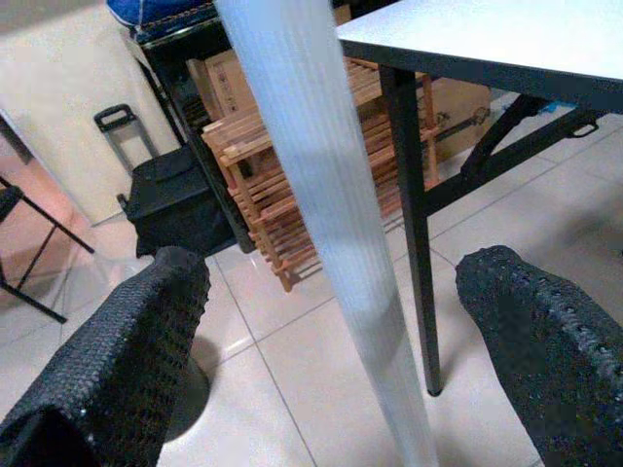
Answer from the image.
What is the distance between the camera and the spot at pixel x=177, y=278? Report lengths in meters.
0.082 meters
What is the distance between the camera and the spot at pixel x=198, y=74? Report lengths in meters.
1.039 meters
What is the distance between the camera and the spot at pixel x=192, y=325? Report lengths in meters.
0.090 meters
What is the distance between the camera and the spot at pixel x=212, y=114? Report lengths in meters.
1.107 meters
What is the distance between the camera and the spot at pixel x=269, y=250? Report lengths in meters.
1.037 meters
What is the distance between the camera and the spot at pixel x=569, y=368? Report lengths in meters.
0.063 meters
